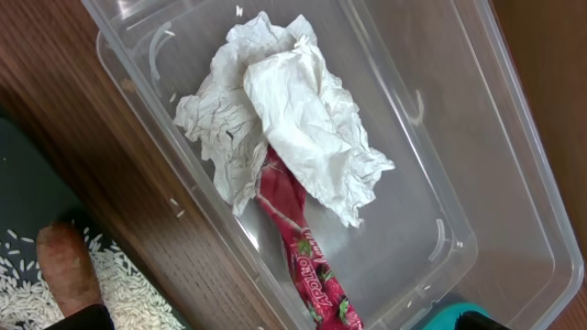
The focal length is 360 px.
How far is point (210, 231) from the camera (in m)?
0.26
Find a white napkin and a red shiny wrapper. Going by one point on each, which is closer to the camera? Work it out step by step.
White napkin: pixel (269, 99), depth: about 22.0 cm
Red shiny wrapper: pixel (281, 191), depth: about 24.4 cm
Depths: 22.0 < 24.4
Answer: white napkin
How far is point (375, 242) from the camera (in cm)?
30.8
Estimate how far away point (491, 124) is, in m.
0.24
